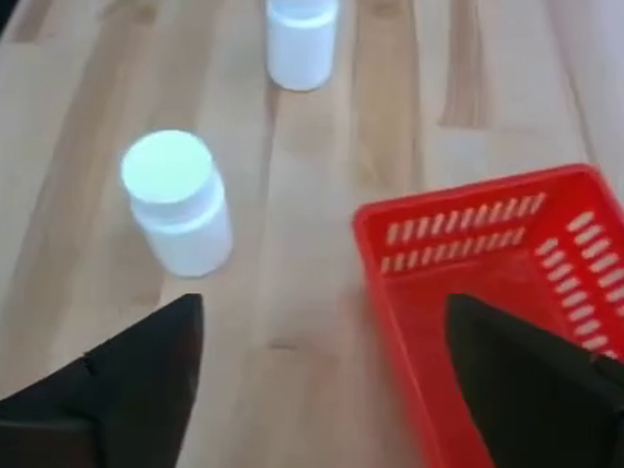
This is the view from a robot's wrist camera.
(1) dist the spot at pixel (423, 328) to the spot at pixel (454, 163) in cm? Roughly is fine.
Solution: ~10 centimetres
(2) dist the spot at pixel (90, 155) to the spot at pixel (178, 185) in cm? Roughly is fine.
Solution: ~12 centimetres
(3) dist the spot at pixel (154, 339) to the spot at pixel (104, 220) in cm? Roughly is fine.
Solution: ~20 centimetres
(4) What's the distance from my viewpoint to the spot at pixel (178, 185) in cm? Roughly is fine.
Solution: Close to 19 centimetres.
